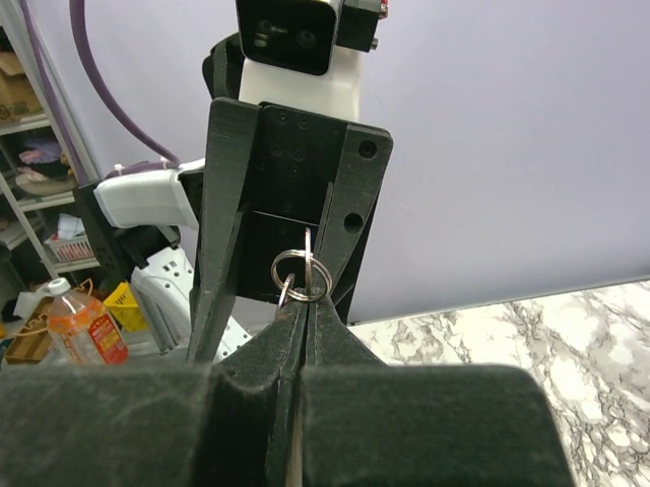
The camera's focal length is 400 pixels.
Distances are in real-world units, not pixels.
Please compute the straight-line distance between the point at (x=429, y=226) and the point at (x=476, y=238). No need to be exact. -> 10 cm
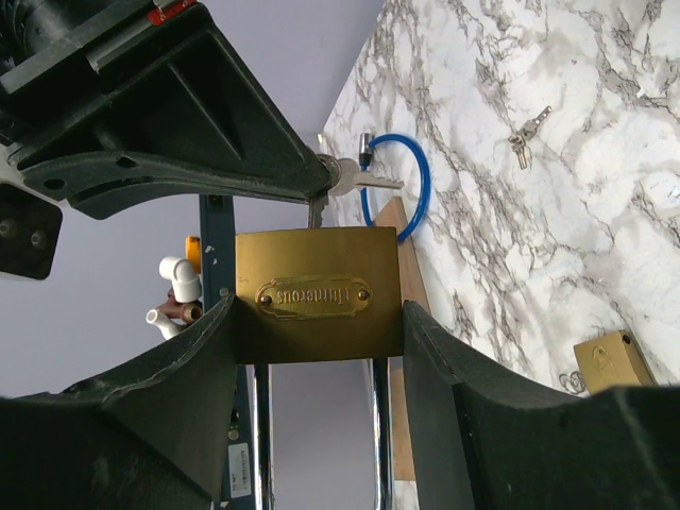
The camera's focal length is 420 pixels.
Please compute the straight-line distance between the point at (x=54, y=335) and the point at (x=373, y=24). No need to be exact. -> 81 cm
